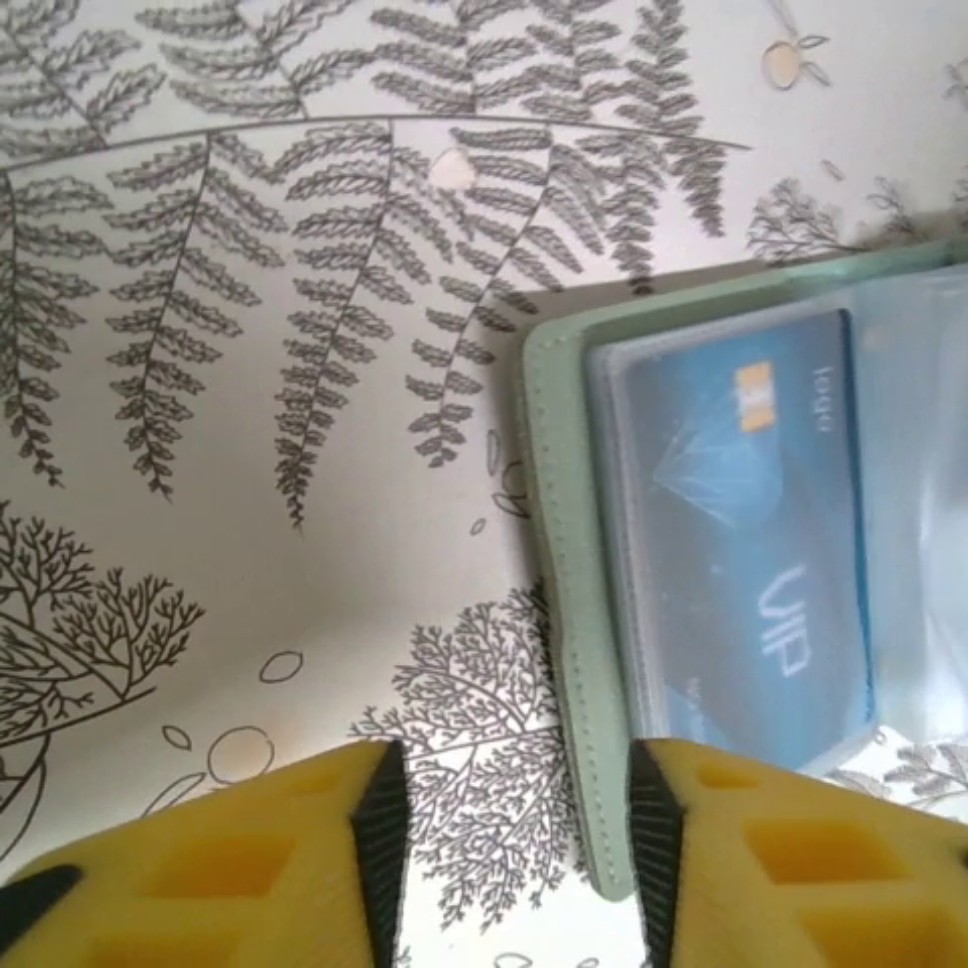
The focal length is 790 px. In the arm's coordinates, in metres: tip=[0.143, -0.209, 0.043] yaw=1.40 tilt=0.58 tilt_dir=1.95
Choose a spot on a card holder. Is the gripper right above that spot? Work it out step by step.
Card holder: pixel (555, 608)
Going straight down, the gripper lands at: (414, 675)
Gap right in the picture ≈ 0.023 m
Gap up in the picture ≈ 0.008 m
Picture right, in the arm's axes = (cos(yaw), sin(yaw)) = (cos(1.40), sin(1.40)) = (0.170, 0.985)
Picture up, in the arm's axes = (-sin(yaw), cos(yaw)) = (-0.985, 0.170)
Move = gap right × picture right + gap up × picture up = 0.023 × (0.170, 0.985) + 0.008 × (-0.985, 0.170) = (-0.004, 0.024) m
Target = tip + move = (0.143, -0.209) + (-0.004, 0.024) = (0.139, -0.185) m
Length of the move = √((-0.004)² + 0.024²) = 0.024 m
Lined up (within 0.02 m)? 0.024 ≥ 0.02, so no
